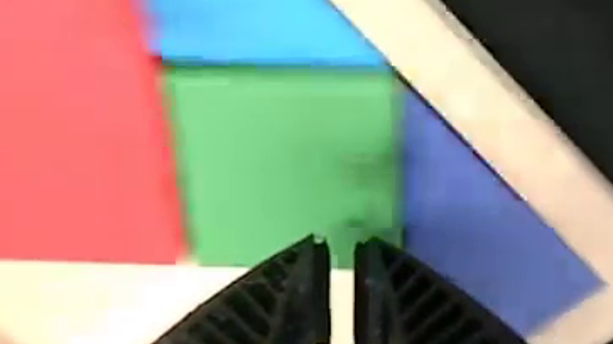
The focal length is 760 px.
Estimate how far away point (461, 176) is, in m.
0.13
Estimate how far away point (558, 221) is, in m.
0.14
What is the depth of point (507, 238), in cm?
13.9
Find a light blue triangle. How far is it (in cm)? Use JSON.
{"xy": [228, 0], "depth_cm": 11.8}
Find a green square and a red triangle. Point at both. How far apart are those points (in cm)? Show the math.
Green square: at (287, 155), depth: about 13.0 cm
Red triangle: at (29, 149), depth: about 13.1 cm
Offset in the image plane: about 4.4 cm
Depth offset = 13.1 - 13.0 = 0.1 cm
Straight-line distance = sqrt(offset in the image plane^2 + depth offset^2) = sqrt(4.4^2 + 0.1^2) = 4.4 cm
